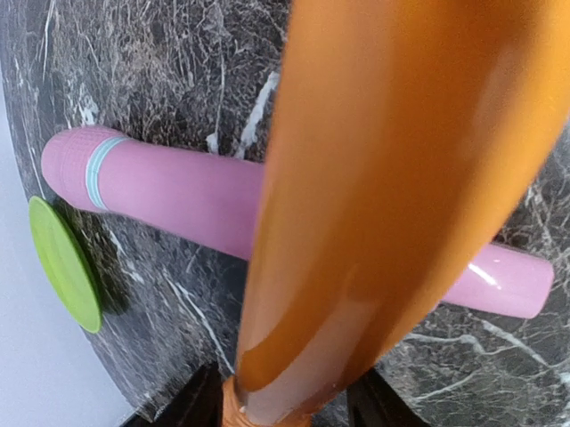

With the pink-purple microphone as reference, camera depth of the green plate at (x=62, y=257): farther.
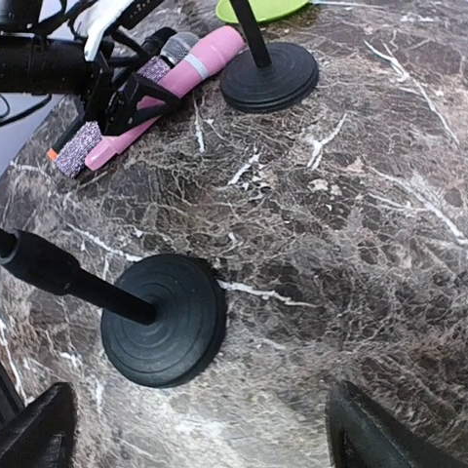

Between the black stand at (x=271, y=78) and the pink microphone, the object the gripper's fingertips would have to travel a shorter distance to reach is the black stand.
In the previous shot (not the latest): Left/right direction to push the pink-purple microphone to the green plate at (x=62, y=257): left.
